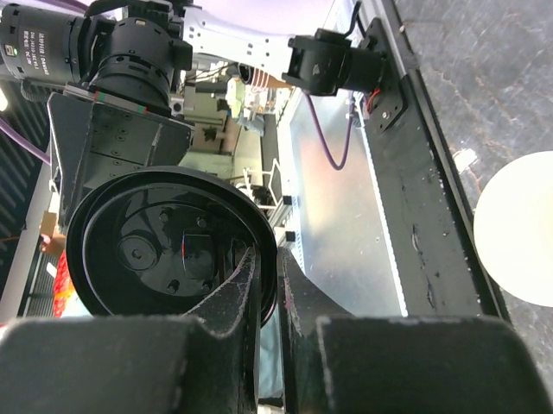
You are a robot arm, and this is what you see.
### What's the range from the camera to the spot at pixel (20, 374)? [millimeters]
31 mm.

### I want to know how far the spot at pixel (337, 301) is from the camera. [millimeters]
636 mm.

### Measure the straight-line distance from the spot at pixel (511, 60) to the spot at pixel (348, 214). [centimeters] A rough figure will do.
35 cm.

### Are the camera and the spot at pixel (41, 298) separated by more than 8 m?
No.

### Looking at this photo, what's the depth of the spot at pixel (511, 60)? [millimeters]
317 mm.

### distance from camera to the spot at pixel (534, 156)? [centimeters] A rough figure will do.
20 cm.

